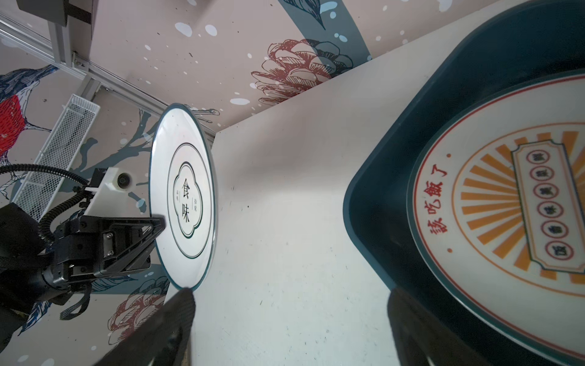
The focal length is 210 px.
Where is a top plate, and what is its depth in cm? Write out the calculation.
Position in the image: (496, 220)
Opposite edges: (496, 98), (496, 328)
Apparent size = 328 - 98 = 230 px
Real size: about 16.8 cm
Distance from the camera = focal length * real size / apparent size = 210 * 16.8 / 230 = 15.3 cm
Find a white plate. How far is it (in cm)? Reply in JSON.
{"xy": [181, 193], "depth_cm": 23.4}
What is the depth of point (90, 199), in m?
0.29
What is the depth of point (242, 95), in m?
0.56
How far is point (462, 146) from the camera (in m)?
0.19
